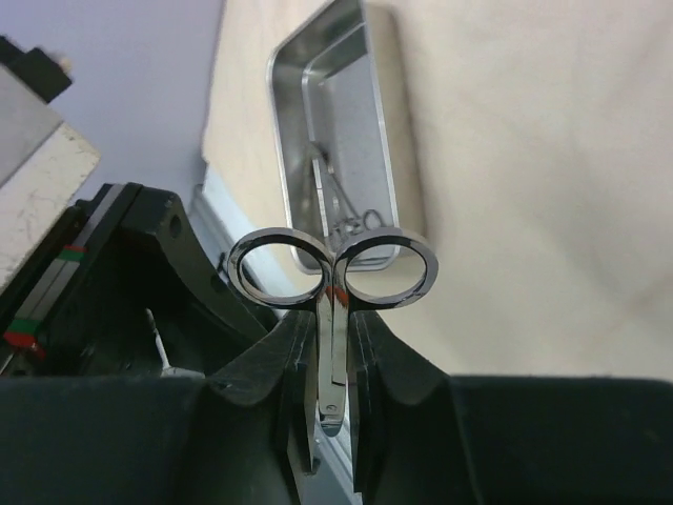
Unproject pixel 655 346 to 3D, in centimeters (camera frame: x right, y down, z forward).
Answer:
(18.7, 5.6, 23.8)

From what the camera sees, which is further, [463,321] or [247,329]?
[463,321]

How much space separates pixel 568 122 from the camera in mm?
261

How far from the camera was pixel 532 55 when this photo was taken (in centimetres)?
27.3

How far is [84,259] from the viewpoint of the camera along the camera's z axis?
0.387 ft

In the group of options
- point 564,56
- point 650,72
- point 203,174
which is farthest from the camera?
point 203,174

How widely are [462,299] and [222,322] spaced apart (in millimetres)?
232

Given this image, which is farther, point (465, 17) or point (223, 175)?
point (223, 175)

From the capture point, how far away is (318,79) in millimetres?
449

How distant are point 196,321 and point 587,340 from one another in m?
0.244

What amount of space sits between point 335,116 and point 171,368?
1.056ft

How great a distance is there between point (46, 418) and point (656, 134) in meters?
0.291

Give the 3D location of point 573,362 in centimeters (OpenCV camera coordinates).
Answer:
(16.0, 7.5, 27.5)

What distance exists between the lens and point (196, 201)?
0.761 m

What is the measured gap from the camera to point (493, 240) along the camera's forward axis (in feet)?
1.020

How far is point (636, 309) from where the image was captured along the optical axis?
0.243 m

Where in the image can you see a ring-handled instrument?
(332, 279)

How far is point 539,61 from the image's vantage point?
0.884ft
